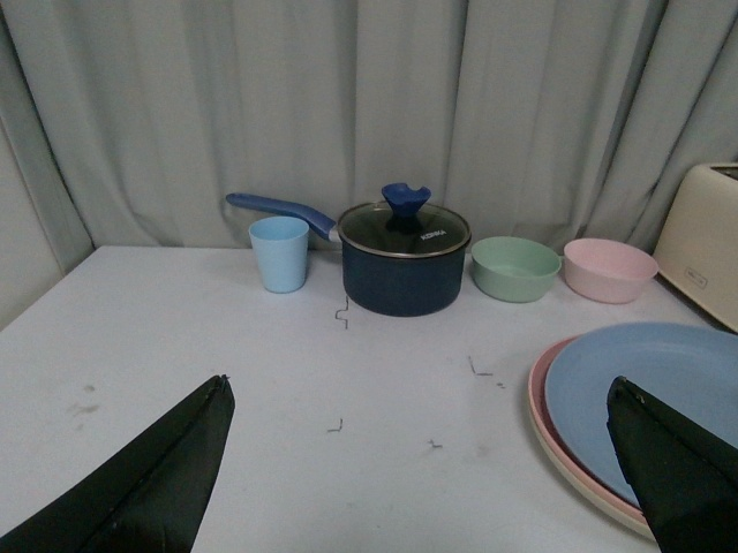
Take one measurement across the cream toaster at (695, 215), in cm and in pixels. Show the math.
Physical span ≈ 18.1 cm
Opposite edges: (695, 166), (695, 302)
Span in pixels = 302 - 166 = 136 px
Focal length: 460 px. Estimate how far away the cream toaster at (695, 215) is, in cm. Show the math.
Depth = focal length × physical span / span in pixels = 460 × 18.1 / 136 = 61.2 cm
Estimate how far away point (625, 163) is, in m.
0.624
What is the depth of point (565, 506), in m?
0.352
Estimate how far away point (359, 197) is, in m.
0.644
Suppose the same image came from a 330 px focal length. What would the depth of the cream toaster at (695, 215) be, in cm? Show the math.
Depth = focal length × physical span / span in pixels = 330 × 18.1 / 136 = 43.9 cm
